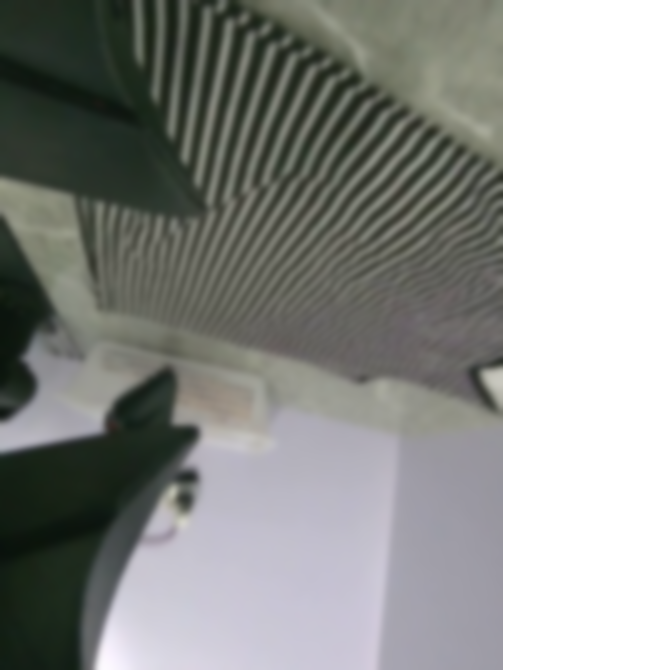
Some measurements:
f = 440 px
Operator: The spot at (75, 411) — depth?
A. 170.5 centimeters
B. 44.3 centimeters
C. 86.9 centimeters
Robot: C
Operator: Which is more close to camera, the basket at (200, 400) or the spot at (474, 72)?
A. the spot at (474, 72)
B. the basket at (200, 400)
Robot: A
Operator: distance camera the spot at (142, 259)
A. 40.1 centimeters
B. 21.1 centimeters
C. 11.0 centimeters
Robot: A
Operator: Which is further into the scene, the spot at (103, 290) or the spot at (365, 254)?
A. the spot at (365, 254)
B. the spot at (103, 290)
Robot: B
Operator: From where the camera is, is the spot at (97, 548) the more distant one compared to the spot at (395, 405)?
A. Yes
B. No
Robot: B
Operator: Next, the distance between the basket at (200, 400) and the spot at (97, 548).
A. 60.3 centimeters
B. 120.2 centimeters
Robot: A
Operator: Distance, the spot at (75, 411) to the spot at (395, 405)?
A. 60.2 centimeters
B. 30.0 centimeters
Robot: A
